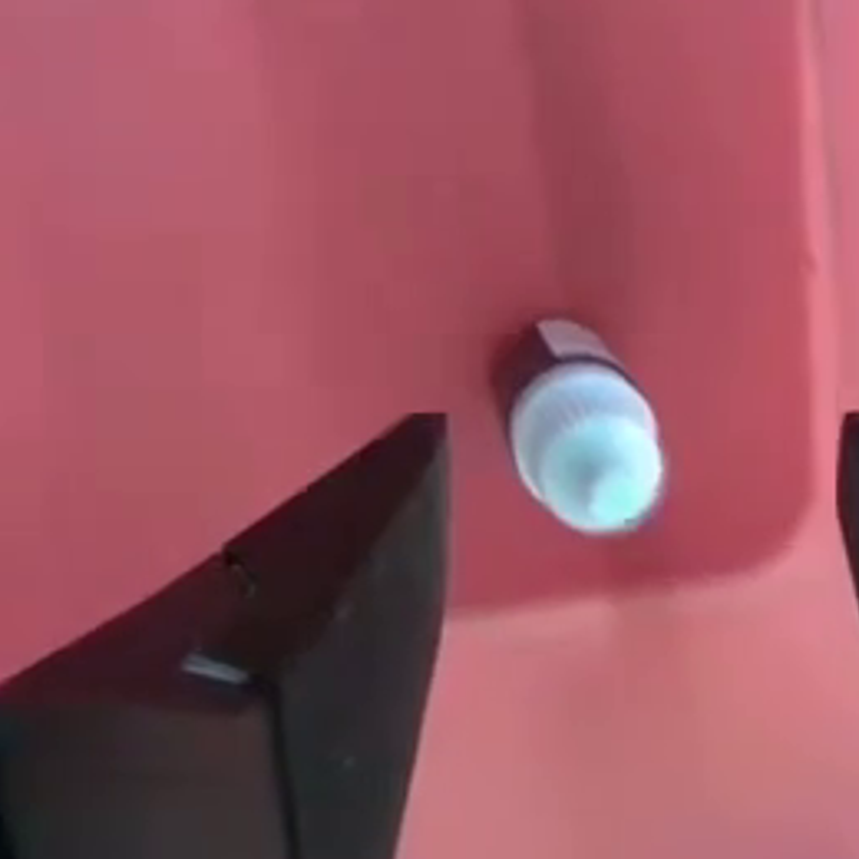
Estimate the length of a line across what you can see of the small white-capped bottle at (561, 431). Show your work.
Actual size ≈ 1.7 cm
Opposite edges: (510, 445), (648, 409)
Size in pixels = sqrt((648 - 510)^2 + (445 - 409)^2) = 143 px
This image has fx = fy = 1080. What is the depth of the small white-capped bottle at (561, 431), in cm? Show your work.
Depth = focal length * actual size / size in pixels = 1080 * 1.7 / 143 = 12.8 cm
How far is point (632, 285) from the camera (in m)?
0.163
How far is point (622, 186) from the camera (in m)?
0.160
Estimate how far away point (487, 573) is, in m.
0.168
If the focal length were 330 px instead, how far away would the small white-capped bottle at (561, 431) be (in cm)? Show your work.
Depth = focal length * actual size / size in pixels = 330 * 1.7 / 143 = 3.9 cm
